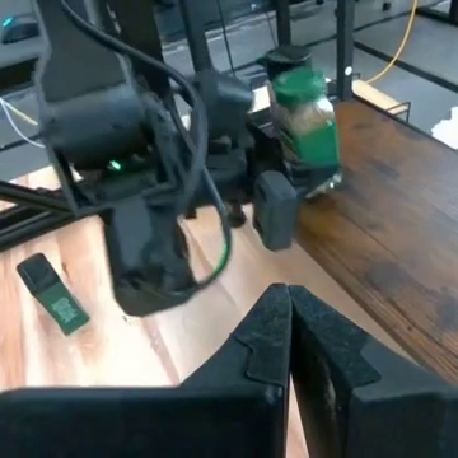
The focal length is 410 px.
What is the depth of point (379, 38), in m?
2.897
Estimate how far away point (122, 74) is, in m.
0.275
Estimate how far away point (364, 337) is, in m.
0.074
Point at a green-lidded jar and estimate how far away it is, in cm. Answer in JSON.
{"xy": [308, 127], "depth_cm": 34.3}
